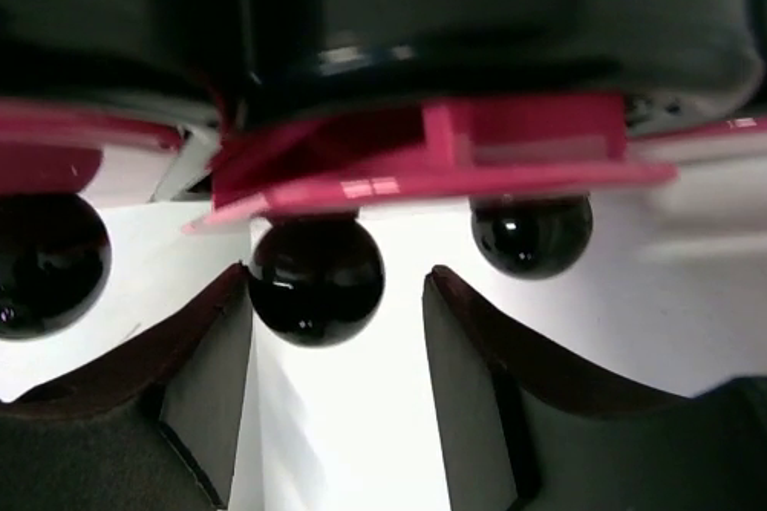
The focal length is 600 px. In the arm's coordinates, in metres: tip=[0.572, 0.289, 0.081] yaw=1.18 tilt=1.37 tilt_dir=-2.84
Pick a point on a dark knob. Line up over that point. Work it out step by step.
Dark knob: at (316, 279)
Where the gripper would land: (610, 261)
Error right in the picture ≈ 0.018 m (measured parallel to the ground, though from here the point appears left of the landing spot)
Error up in the picture ≈ 0.002 m
Picture right, in the arm's axes = (cos(yaw), sin(yaw)) = (cos(1.18), sin(1.18)) = (0.381, 0.925)
Picture up, in the arm's axes = (-sin(yaw), cos(yaw)) = (-0.925, 0.381)
Move = error right × picture right + error up × picture up = 0.018 × (0.381, 0.925) + 0.002 × (-0.925, 0.381) = (0.005, 0.017) m
Goal = tip + move = (0.572, 0.289) + (0.005, 0.017) = (0.577, 0.306) m
Length of the move = √(0.005² + 0.017²) = 0.018 m
Lined up to begin with (within 0.02 m)? 0.018 < 0.02, so yes
